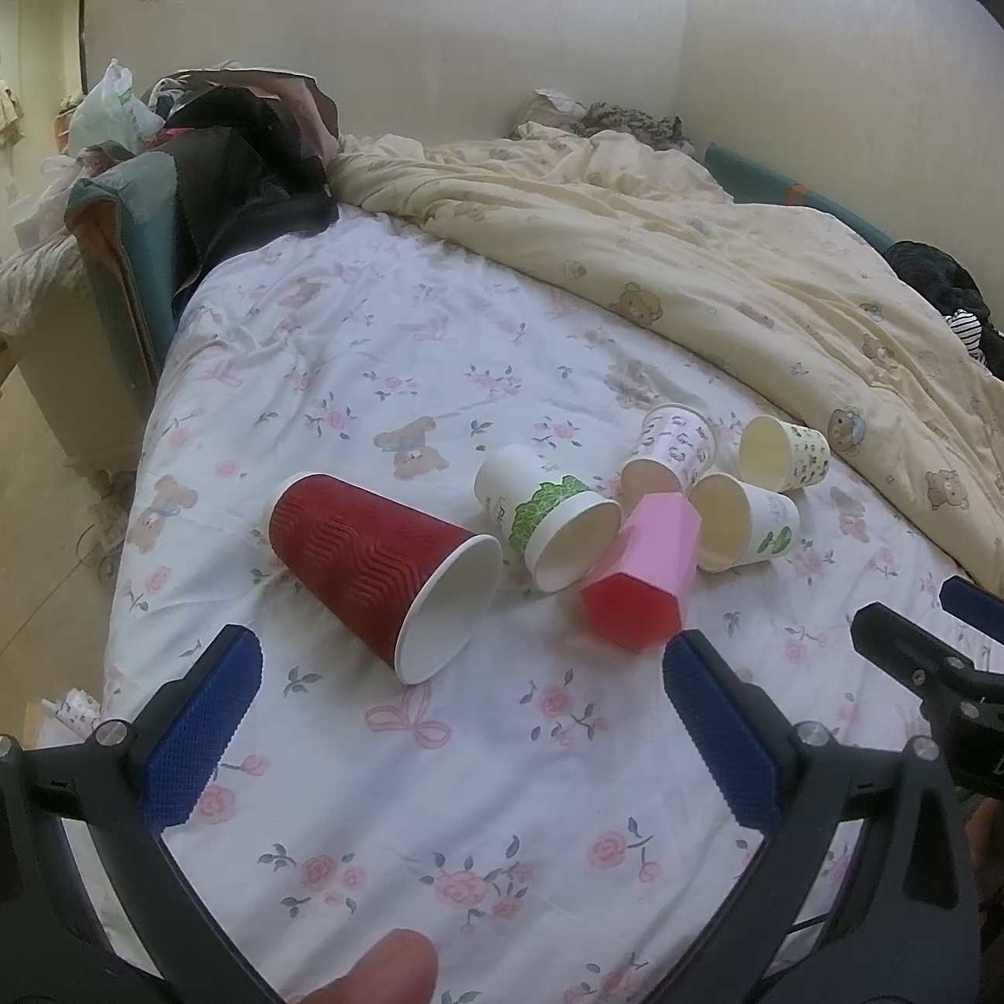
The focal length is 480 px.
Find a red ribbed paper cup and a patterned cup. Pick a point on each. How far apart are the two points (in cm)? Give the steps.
Red ribbed paper cup: pixel (404, 577), depth ≈ 21.2 cm
Patterned cup: pixel (545, 513), depth ≈ 26.9 cm
Offset across the image ≈ 7.9 cm
Depth offset = 26.9 − 21.2 = 5.7 cm
Total distance = √(offset across the image² + depth offset²) = √(7.9² + 5.7²) = 9.7 cm
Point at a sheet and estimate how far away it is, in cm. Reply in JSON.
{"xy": [524, 806], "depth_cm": 21.0}
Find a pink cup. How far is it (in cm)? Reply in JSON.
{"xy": [635, 598], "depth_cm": 25.2}
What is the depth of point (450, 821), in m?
0.20
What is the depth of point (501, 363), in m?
0.47
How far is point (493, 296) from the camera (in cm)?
55.6
